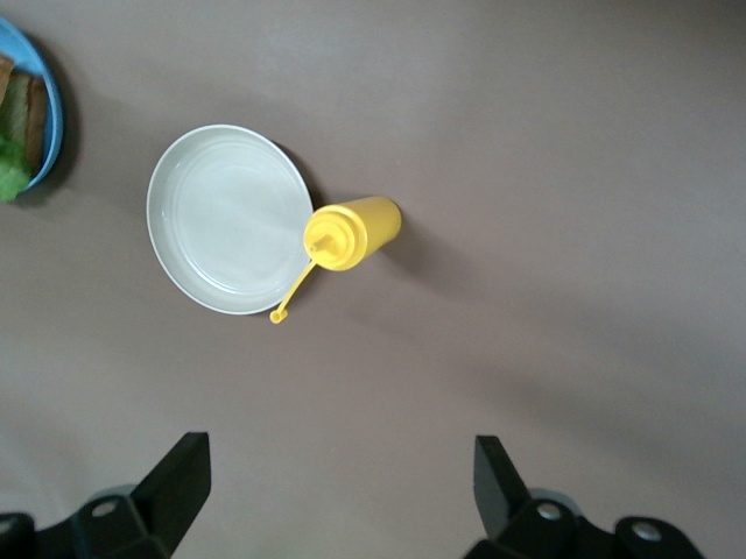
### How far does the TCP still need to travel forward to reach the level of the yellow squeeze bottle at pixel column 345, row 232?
16 cm in the pointing direction.

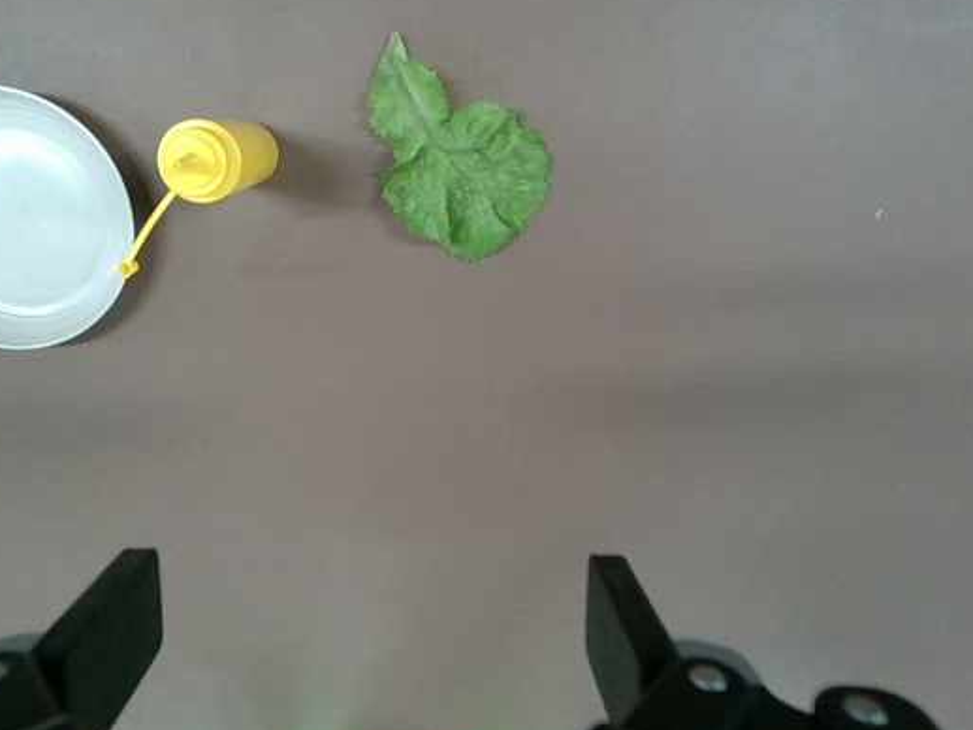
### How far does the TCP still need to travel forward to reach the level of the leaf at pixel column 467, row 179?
39 cm in the pointing direction.

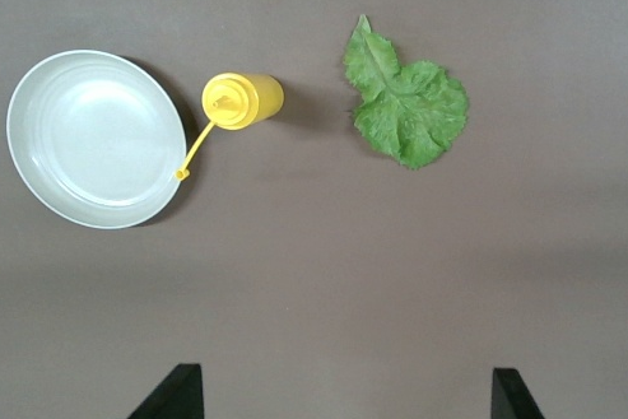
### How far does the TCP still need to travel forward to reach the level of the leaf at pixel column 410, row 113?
39 cm in the pointing direction.

